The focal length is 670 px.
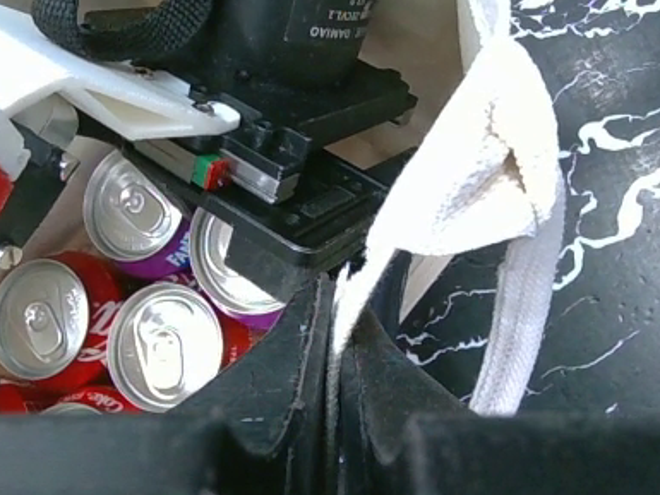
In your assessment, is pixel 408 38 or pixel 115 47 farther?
pixel 408 38

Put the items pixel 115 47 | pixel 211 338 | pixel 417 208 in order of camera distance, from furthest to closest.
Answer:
pixel 211 338 → pixel 115 47 → pixel 417 208

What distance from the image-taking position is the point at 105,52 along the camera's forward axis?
14.5cm

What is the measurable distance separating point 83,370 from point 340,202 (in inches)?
7.43

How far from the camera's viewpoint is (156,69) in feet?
0.543

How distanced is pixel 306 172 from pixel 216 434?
0.141 meters

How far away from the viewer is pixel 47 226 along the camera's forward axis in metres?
0.327

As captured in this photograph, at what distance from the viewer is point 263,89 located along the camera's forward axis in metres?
0.169

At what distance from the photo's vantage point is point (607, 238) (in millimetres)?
348

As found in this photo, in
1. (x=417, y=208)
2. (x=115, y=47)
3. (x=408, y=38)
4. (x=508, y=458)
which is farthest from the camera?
(x=408, y=38)

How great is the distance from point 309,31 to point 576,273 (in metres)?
0.237

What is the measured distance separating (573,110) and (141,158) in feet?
0.892

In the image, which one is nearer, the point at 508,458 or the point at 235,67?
the point at 508,458

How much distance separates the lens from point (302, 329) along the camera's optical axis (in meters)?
0.116

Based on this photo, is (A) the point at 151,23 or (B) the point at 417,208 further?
(A) the point at 151,23

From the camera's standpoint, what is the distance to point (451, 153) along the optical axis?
0.354 ft

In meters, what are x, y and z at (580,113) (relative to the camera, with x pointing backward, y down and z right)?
(-0.361, -0.073, 0.137)

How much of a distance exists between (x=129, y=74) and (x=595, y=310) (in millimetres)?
275

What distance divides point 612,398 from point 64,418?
1.135 feet

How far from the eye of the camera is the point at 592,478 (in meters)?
0.032

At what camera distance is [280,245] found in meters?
0.150

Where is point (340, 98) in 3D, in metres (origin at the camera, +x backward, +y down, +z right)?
(-0.181, -0.040, 0.003)

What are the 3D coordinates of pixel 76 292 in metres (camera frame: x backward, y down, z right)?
(-0.305, 0.020, -0.114)
